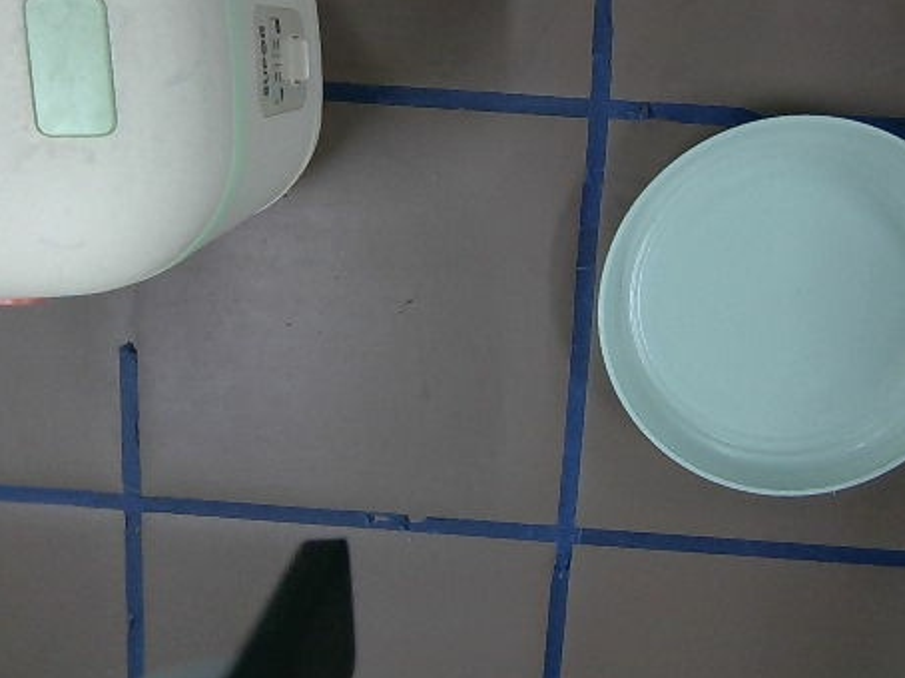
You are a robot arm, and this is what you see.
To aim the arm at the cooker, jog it 15.9 cm to the left and 9.7 cm up.
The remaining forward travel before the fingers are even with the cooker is 14.2 cm.
